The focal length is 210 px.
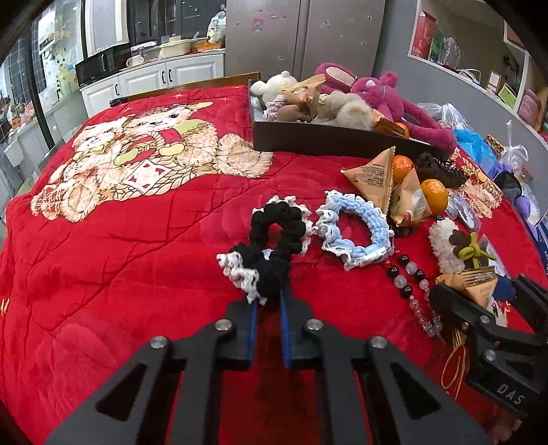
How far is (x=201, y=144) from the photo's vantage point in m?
0.23

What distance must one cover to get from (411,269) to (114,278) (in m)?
0.22

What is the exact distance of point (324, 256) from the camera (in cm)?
14.4

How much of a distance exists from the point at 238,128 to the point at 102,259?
0.22 metres

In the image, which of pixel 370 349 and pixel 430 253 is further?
pixel 430 253

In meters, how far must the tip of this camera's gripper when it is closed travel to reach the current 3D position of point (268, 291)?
0.02

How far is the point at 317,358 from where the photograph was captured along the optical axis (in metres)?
0.07

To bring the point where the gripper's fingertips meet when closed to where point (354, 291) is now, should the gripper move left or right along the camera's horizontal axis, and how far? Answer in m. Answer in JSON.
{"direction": "right", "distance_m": 0.057}

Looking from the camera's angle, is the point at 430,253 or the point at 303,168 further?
the point at 303,168

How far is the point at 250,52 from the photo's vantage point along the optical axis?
0.85m

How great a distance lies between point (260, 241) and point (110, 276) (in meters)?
0.11

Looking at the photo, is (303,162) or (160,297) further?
(303,162)

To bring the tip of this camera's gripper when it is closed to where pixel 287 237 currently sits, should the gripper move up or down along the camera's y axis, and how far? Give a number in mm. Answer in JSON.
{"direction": "up", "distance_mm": 30}

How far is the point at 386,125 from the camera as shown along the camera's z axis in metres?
0.20

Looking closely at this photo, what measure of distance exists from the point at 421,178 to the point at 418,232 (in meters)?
0.10

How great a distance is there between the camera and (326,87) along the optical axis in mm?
272

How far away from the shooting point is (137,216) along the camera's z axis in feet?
0.51

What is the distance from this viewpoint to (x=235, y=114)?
0.29m

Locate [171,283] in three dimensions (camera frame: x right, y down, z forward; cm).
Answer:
(-6.3, 3.6, 12.3)

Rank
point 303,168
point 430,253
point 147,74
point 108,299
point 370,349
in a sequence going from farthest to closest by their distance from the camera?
point 147,74 → point 303,168 → point 430,253 → point 108,299 → point 370,349

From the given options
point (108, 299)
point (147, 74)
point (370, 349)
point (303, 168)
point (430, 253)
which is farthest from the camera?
point (147, 74)

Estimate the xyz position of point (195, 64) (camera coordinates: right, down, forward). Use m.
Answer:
(-0.534, -1.212, 1.132)

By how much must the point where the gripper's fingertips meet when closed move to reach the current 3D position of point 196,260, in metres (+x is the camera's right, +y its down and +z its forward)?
(-0.048, -0.013, 0.005)

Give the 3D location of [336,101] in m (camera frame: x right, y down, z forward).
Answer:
(0.082, -0.154, 0.210)

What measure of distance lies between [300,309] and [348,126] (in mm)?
208

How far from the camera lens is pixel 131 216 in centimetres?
15.5

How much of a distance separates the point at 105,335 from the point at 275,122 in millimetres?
231
